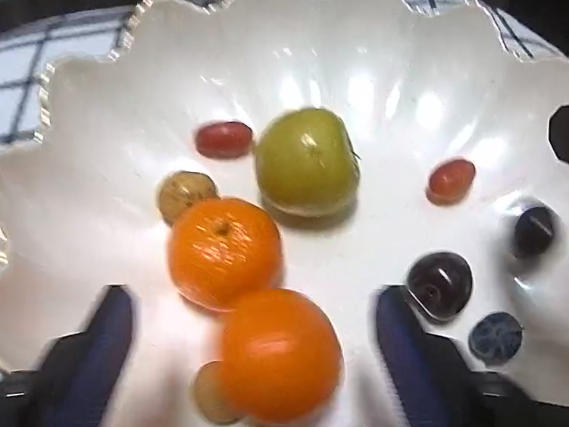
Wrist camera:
If an outpainting tool extended the scene outward past the dark cherry-like fruit at pixel column 438, row 279, away from the green apple, which border would grow, right or left?
1) right 2) left
Answer: 1
For someone facing the camera, would it be right to tell them the green apple is on their right compared to the dark cherry-like fruit at pixel column 438, row 279?
1) no 2) yes
Answer: 2
